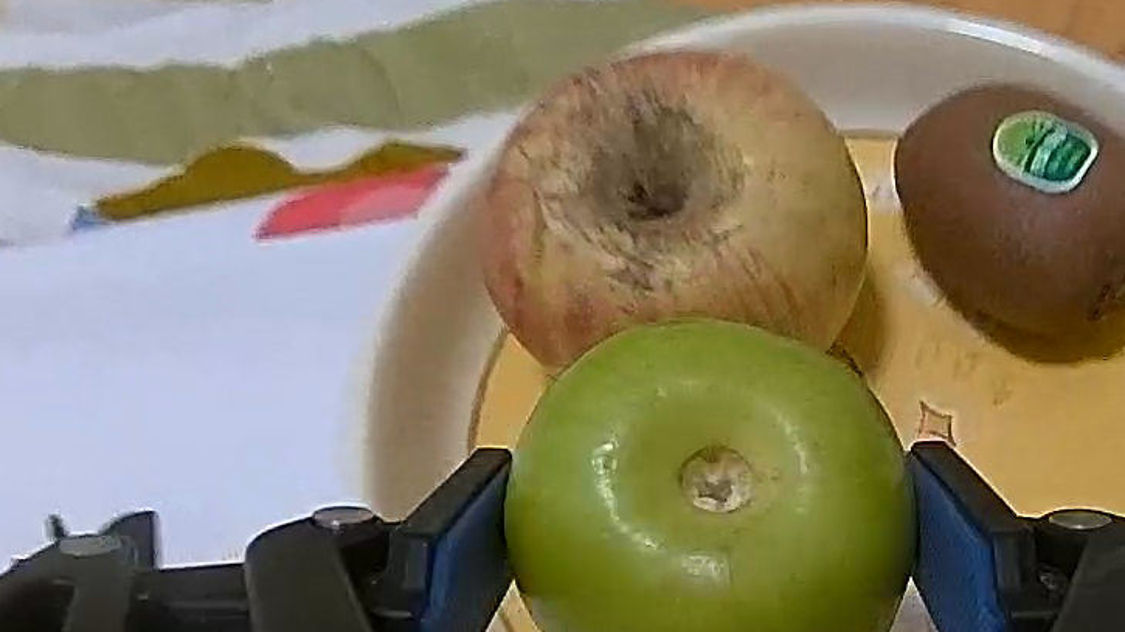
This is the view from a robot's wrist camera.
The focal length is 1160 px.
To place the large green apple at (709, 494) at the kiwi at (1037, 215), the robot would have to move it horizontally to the right in the image.
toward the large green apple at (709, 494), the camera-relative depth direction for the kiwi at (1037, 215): closer
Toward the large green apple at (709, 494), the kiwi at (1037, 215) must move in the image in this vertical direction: down.
